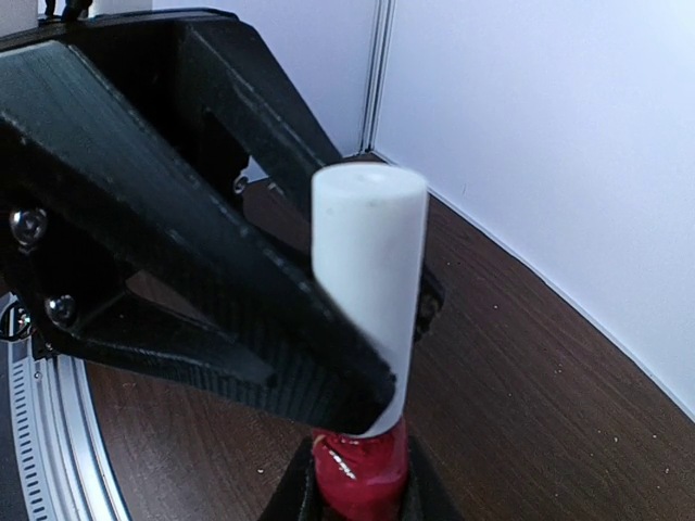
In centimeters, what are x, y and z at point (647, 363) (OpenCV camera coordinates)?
(51.6, 18.3, 48.2)

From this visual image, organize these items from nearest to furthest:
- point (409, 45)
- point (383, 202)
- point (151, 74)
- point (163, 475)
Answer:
point (383, 202)
point (151, 74)
point (163, 475)
point (409, 45)

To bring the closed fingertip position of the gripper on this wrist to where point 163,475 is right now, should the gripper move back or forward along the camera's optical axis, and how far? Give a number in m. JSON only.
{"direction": "forward", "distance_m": 0.217}

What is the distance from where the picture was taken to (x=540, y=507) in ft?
1.042

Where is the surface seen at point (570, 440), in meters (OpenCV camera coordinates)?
(0.285, 0.238, 0.382)

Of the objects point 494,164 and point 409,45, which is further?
point 409,45

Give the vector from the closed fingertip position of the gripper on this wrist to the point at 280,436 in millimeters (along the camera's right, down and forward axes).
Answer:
(-80, 142, 275)

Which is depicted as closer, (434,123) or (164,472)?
(164,472)

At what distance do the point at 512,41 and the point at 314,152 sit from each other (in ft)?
2.112

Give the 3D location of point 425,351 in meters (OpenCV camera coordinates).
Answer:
(0.097, 0.124, 0.474)

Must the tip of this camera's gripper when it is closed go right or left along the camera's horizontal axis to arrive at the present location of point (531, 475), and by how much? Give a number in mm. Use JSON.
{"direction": "right", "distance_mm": 210}

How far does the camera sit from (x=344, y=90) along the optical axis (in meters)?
0.796

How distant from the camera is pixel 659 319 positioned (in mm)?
453

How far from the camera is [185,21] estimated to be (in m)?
0.063

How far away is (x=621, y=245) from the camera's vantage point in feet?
1.593

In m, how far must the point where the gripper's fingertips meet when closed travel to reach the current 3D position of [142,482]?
0.356

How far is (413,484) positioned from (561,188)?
61.7cm

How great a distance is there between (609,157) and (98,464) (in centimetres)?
79.8

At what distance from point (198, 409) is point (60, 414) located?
0.618ft

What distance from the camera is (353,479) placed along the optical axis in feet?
0.202

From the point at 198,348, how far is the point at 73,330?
32mm

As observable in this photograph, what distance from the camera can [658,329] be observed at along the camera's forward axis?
457 millimetres

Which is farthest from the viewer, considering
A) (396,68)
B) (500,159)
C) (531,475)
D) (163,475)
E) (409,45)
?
(396,68)

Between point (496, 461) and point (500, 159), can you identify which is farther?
point (500, 159)

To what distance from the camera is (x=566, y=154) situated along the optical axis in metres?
0.522

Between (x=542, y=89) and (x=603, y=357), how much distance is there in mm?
450

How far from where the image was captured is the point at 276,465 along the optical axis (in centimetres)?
34.2
